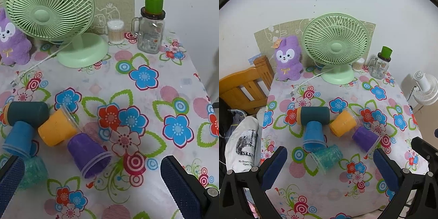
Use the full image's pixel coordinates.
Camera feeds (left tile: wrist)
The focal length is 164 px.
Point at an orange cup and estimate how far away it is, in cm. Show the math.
Location: (58, 128)
Edges: (49, 117), (65, 139)
Size in the image = sqrt((65 - 49)**2 + (139 - 117)**2) = 27 px
Real size ~ 5.8 cm
Depth = focal length * real size / size in the image = 164 * 5.8 / 27 = 35.2 cm
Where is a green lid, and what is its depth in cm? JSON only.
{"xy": [153, 4], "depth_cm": 34.4}
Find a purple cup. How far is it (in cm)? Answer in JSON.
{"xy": [88, 151], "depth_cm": 28.8}
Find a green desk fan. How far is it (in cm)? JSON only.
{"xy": [51, 14], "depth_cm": 29.2}
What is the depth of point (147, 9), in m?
0.373
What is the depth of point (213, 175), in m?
0.273
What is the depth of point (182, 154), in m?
0.314
